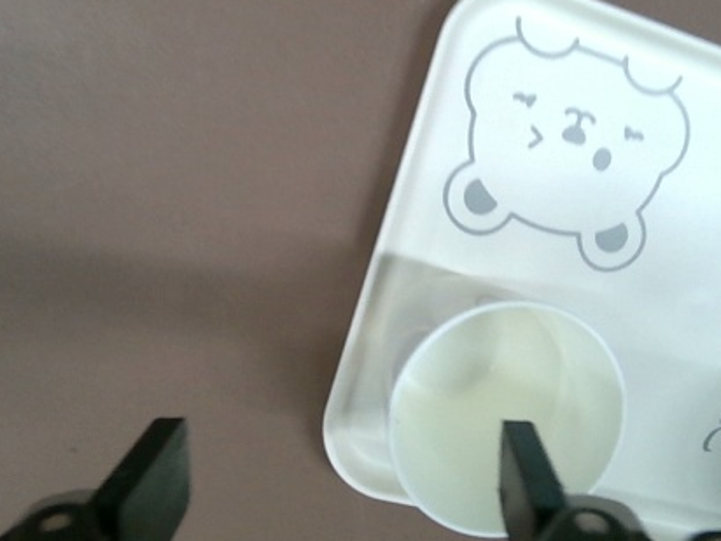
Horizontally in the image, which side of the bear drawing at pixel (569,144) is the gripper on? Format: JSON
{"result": "left"}

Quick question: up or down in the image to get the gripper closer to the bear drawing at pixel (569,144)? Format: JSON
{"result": "up"}

